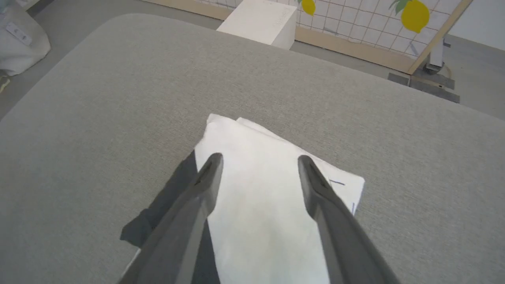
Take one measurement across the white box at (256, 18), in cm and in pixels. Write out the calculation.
Real size ≈ 25.1 cm
Edges: (232, 12), (294, 29)
Apparent size = √((294 − 232)² + (29 − 12)²) = 64 px
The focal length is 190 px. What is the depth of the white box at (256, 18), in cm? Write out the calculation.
Depth = focal length × real size ÷ apparent size = 190 × 25.1 ÷ 64 = 74.5 cm
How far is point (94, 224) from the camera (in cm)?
21.7
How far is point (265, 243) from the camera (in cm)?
18.1
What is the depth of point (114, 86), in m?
0.315
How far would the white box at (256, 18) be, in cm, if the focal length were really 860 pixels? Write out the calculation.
Depth = focal length × real size ÷ apparent size = 860 × 25.1 ÷ 64 = 337.3 cm
